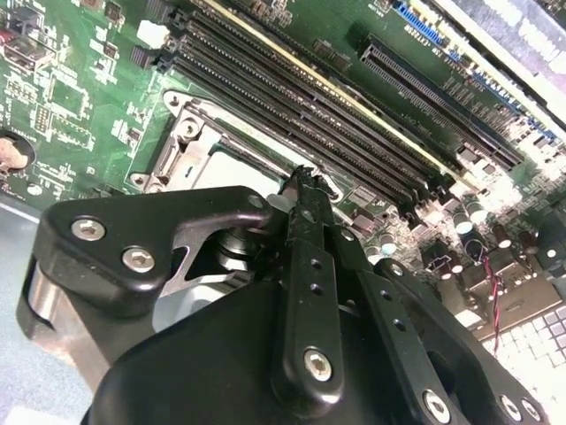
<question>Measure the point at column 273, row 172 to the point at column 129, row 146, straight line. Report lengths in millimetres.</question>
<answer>~77 millimetres.</answer>
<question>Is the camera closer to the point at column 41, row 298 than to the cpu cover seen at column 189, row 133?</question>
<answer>Yep.</answer>
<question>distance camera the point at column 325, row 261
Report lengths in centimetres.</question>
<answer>~9.3 centimetres.</answer>
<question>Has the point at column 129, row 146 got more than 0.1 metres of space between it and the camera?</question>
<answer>Yep.</answer>
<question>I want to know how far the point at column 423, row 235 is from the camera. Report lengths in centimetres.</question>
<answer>~20.2 centimetres.</answer>
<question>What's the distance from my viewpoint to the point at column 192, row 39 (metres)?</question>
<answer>~0.143 metres.</answer>
